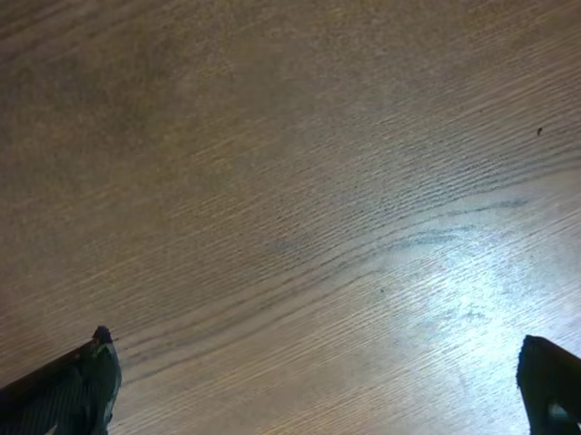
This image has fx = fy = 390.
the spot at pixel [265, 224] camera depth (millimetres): 212
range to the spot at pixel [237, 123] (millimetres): 197
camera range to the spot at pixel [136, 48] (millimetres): 183
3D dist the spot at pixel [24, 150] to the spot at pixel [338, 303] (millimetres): 178
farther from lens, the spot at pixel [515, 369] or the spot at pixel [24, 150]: spot at pixel [515, 369]
